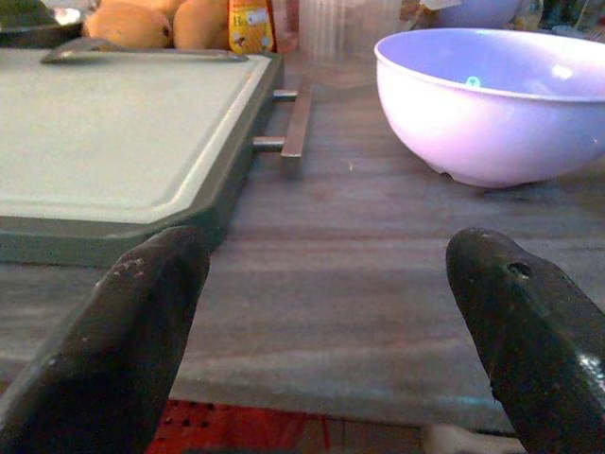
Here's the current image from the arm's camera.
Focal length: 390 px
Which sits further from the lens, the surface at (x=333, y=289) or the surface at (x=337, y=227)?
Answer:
The surface at (x=337, y=227)
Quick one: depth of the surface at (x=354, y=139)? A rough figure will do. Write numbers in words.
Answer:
Twenty-six centimetres
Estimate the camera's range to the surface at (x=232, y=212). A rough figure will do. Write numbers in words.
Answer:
Nineteen centimetres
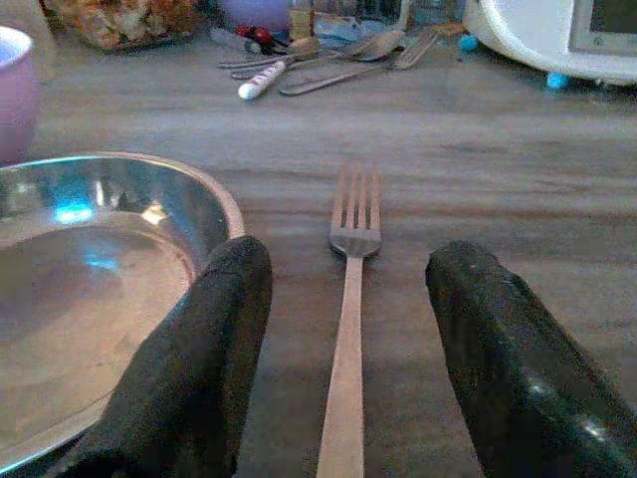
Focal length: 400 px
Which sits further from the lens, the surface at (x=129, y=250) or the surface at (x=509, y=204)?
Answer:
The surface at (x=509, y=204)
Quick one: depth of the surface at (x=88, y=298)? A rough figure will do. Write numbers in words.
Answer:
Fifteen centimetres
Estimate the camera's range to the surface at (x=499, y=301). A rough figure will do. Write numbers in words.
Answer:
Seven centimetres
